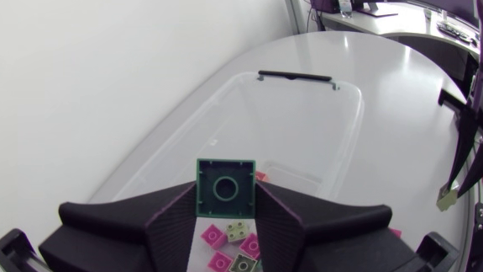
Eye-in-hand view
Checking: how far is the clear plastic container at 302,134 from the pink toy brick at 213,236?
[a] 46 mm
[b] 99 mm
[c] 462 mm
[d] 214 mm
[d] 214 mm
